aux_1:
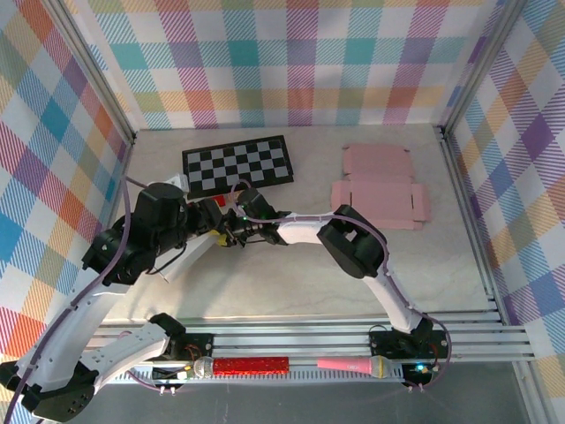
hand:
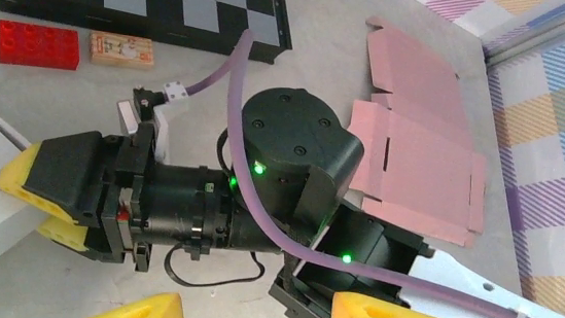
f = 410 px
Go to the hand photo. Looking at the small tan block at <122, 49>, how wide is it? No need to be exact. 0.03 m.
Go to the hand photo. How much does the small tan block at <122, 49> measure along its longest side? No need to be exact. 0.06 m.
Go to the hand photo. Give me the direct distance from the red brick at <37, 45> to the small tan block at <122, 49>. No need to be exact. 0.08 m.
